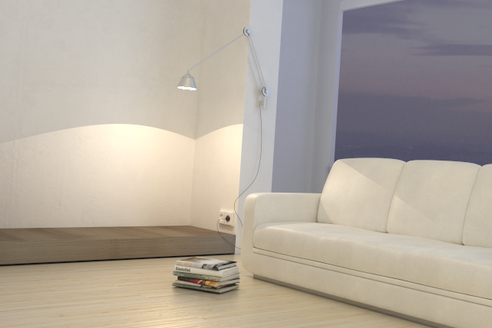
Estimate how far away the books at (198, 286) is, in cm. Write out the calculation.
Opposite edges: (172, 283), (236, 286)
True size: about 38.7 cm
Size in pixels = sqrt((236 - 172)^2 + (286 - 283)^2) = 64 px
Focal length: about 680 px
Depth = focal length * true size / size in pixels = 680 * 38.7 / 64 = 411.2 cm
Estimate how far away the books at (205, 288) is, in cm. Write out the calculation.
Opposite edges: (172, 284), (238, 287)
True size: about 40.0 cm
Size in pixels = sqrt((238 - 172)^2 + (287 - 284)^2) = 66 px
Depth = focal length * true size / size in pixels = 680 * 40.0 / 66 = 412.1 cm
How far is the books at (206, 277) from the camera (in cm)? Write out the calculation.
Opposite edges: (173, 274), (239, 276)
True size: about 40.3 cm
Size in pixels = sqrt((239 - 173)^2 + (276 - 274)^2) = 66 px
Depth = focal length * true size / size in pixels = 680 * 40.3 / 66 = 415.2 cm
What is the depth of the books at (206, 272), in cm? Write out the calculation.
Opposite edges: (173, 272), (239, 272)
True size: about 39.8 cm
Size in pixels = 239 - 173 = 66 px
Depth = focal length * true size / size in pixels = 680 * 39.8 / 66 = 410.1 cm
